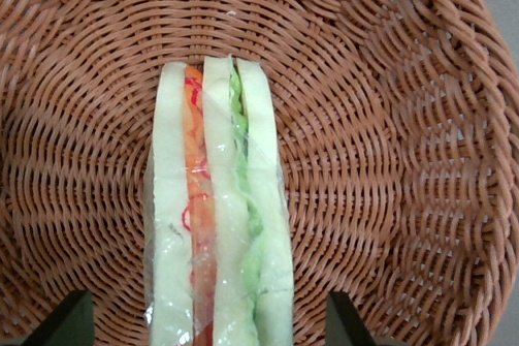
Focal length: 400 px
how much to nudge the hand left or right for the basket at pixel x=47, y=23
Report lengths in centimetres.
From here, 8.5 cm to the left.

What is the forward (approach-axis) distance from the jaw tips to the basket at pixel x=47, y=23? Report lengths in centimetres.
5.7 cm forward.

